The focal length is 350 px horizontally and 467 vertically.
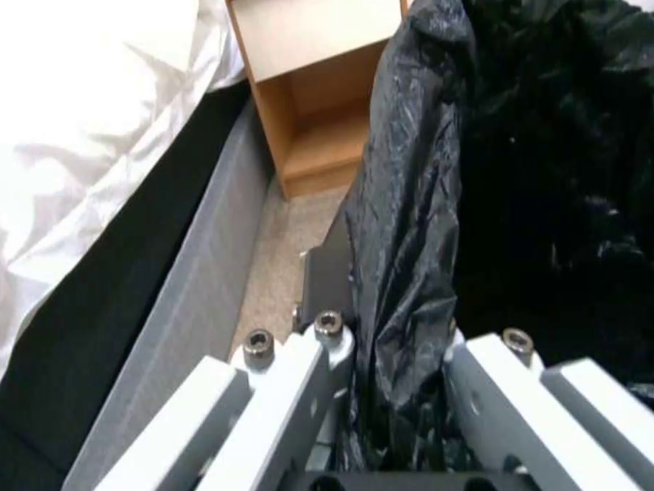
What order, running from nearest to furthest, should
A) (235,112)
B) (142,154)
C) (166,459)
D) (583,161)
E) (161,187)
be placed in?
(166,459), (583,161), (142,154), (161,187), (235,112)

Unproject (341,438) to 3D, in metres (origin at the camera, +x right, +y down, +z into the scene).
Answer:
(0.004, 0.040, 0.098)

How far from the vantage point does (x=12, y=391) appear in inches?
15.20

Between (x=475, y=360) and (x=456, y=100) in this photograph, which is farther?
(x=456, y=100)

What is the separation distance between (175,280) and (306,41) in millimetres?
498

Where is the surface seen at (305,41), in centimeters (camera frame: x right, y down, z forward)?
(-5.2, -35.8, 81.6)

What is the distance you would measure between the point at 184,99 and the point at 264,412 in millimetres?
654

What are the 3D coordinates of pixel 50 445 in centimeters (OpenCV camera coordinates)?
(-33.0, 17.9, 41.7)

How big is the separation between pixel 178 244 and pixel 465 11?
654 millimetres

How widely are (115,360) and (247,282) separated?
37.4 centimetres

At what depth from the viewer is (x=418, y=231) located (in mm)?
102

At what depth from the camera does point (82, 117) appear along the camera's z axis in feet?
1.411

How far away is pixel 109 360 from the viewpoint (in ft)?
1.657

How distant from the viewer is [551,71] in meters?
0.146

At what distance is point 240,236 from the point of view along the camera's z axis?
86.5 cm

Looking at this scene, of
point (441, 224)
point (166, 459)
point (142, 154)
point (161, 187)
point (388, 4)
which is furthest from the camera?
point (388, 4)

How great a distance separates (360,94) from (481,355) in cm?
116.7

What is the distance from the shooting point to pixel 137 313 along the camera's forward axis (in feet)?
1.850

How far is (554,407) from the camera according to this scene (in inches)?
2.66

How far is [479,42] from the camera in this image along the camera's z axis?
13.2 cm

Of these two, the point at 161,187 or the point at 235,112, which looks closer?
the point at 161,187

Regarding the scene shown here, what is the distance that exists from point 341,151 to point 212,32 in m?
0.427

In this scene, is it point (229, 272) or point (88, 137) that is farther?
point (229, 272)
